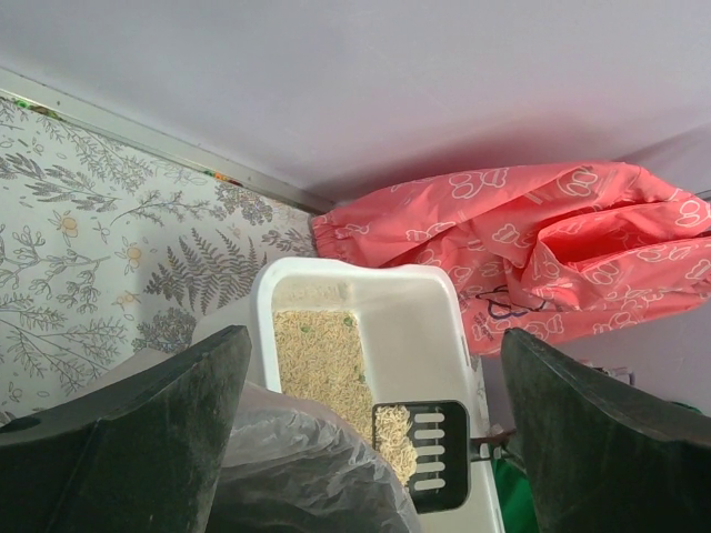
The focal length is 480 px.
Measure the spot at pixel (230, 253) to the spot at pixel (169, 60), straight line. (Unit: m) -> 0.202
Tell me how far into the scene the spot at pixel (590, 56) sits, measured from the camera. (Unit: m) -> 0.442
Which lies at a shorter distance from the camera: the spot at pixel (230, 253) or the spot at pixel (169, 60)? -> spot at pixel (169, 60)
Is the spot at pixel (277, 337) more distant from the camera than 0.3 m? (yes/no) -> yes
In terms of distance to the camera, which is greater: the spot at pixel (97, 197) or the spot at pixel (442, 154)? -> spot at pixel (442, 154)
